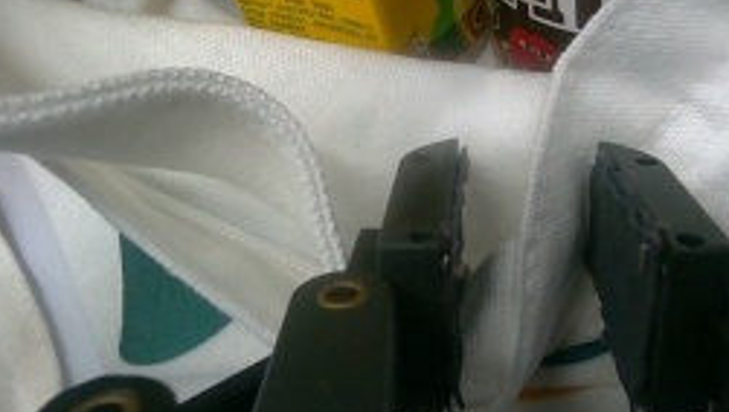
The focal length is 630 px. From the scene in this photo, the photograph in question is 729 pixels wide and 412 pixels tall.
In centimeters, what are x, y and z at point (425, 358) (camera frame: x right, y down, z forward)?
(0.8, 1.8, 7.7)

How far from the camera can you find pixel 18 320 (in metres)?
0.15

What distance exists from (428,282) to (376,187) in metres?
0.04

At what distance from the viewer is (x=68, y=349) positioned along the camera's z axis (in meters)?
0.15

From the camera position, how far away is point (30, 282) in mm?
158

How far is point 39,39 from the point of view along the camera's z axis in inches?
5.43

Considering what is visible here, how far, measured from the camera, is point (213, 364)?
0.12 m

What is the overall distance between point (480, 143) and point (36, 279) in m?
0.11

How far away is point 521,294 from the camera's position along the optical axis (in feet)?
0.29

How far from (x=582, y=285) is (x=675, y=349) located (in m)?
0.03

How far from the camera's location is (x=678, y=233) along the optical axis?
0.07m

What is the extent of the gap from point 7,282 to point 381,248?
117 mm

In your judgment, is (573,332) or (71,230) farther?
(71,230)

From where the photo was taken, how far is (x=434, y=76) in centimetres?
12.2

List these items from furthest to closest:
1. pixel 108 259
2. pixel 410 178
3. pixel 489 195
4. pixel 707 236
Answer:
pixel 108 259 > pixel 489 195 > pixel 410 178 > pixel 707 236

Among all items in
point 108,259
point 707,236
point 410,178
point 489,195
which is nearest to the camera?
point 707,236

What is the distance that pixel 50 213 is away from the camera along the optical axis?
0.564ft

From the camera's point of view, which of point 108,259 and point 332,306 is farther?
point 108,259

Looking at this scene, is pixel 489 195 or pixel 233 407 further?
pixel 489 195

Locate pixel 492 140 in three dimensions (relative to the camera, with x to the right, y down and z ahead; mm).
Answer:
(24, -12, 113)

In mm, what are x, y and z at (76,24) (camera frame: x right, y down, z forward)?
(-58, -37, 137)
